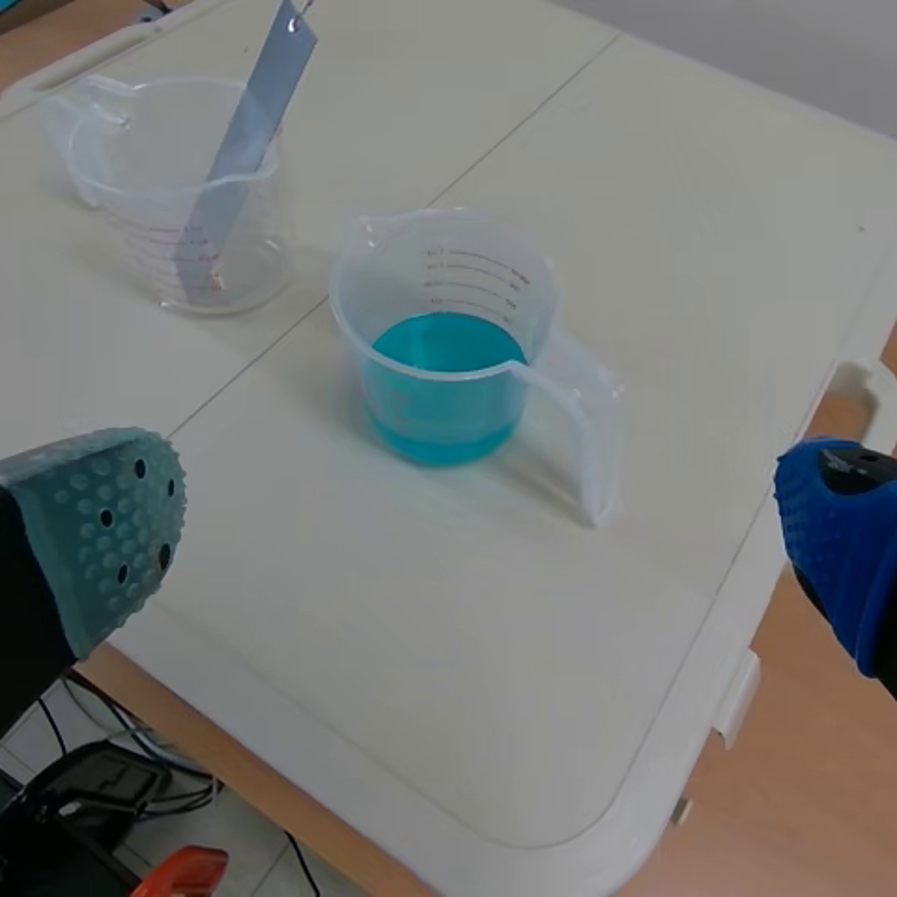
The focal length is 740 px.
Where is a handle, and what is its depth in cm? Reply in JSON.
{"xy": [866, 382], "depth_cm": 41.6}
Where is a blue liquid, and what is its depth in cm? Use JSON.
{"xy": [434, 421], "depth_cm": 31.3}
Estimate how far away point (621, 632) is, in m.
0.317
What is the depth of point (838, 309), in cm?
43.5
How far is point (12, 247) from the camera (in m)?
0.395
